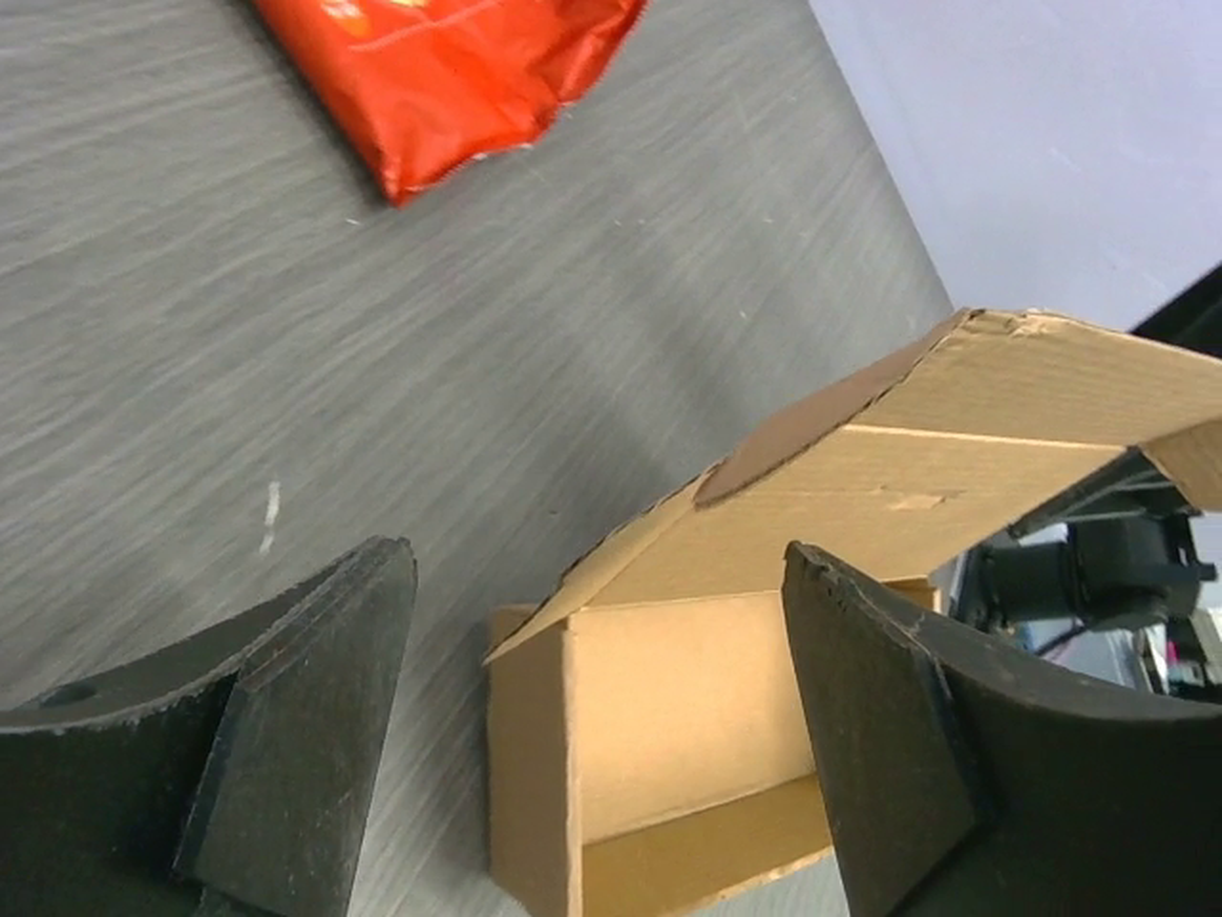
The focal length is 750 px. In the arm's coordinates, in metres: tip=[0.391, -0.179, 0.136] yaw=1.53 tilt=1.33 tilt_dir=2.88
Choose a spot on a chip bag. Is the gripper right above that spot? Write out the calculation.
Chip bag: pixel (434, 85)
Where the gripper would land: (334, 626)
Gap right in the picture ≈ 0.001 m
Gap up in the picture ≈ 0.203 m
Picture right, in the arm's axes = (cos(yaw), sin(yaw)) = (cos(1.53), sin(1.53)) = (0.041, 0.999)
Picture up, in the arm's axes = (-sin(yaw), cos(yaw)) = (-0.999, 0.041)
Move = gap right × picture right + gap up × picture up = 0.001 × (0.041, 0.999) + 0.203 × (-0.999, 0.041) = (-0.203, 0.009) m
Target = tip + move = (0.391, -0.179) + (-0.203, 0.009) = (0.188, -0.170) m
Length of the move = √((-0.203)² + 0.009²) = 0.203 m
Lined up (within 0.02 m)? 0.203 ≥ 0.02, so no
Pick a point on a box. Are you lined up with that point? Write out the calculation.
Box: pixel (655, 782)
Where the gripper would land: (334, 626)
Gap right in the picture ≈ 0.140 m
Gap up in the picture ≈ -0.047 m
Picture right, in the arm's axes = (cos(yaw), sin(yaw)) = (cos(1.53), sin(1.53)) = (0.041, 0.999)
Picture up, in the arm's axes = (-sin(yaw), cos(yaw)) = (-0.999, 0.041)
Move = gap right × picture right + gap up × picture up = 0.140 × (0.041, 0.999) + (-0.047) × (-0.999, 0.041) = (0.053, 0.138) m
Target = tip + move = (0.391, -0.179) + (0.053, 0.138) = (0.444, -0.041) m
Length of the move = √(0.053² + 0.138²) = 0.148 m
Lined up (within 0.02 m)? 0.148 ≥ 0.02, so no
